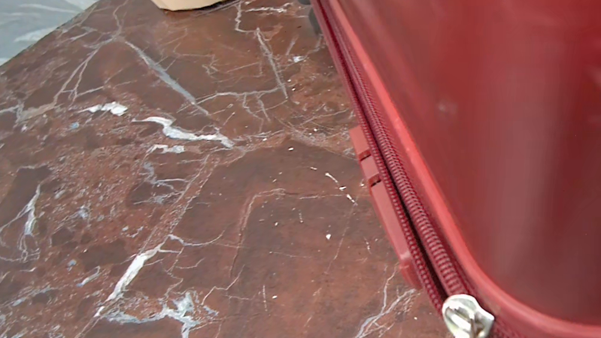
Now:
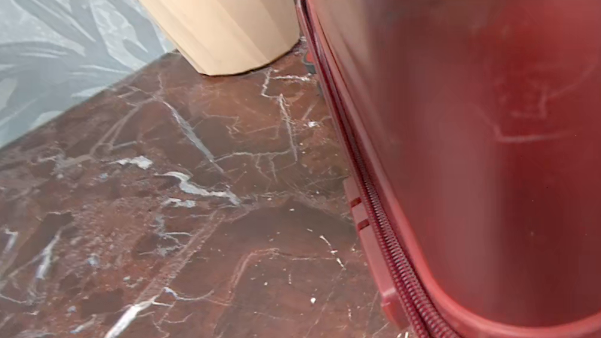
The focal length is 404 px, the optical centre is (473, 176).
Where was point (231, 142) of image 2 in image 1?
[212, 83]
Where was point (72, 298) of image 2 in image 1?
[69, 252]
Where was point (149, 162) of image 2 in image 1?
[124, 108]
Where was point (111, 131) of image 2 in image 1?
[71, 77]
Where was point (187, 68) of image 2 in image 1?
[145, 3]
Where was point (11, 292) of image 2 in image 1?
out of view
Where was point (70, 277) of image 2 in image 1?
[62, 232]
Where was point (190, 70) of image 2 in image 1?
[148, 5]
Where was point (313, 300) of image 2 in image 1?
[328, 236]
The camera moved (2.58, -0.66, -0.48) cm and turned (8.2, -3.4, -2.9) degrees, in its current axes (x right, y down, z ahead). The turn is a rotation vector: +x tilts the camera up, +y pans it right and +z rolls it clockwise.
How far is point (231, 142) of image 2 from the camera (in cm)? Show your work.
Same point in image 1: (212, 83)
Lens distortion: small, but non-square pixels can throw off triangulation
Estimated depth ≈ 44.2 cm
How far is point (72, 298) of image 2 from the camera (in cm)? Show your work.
Same point in image 1: (69, 252)
Lens distortion: small, but non-square pixels can throw off triangulation
Estimated depth ≈ 31.7 cm
